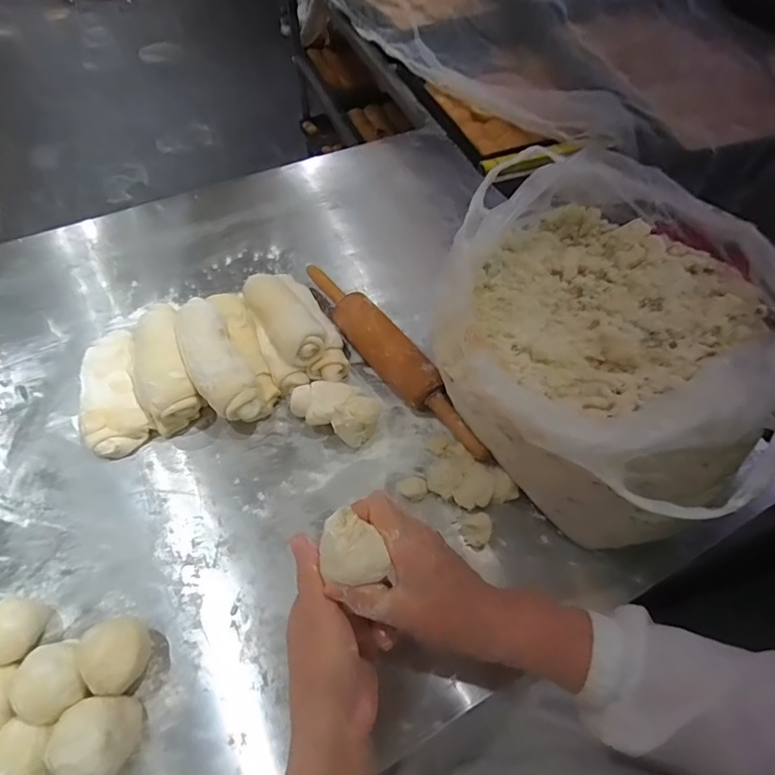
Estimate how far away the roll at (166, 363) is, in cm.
54.4
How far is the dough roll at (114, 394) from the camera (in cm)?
54.3
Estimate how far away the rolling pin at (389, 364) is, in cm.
56.8
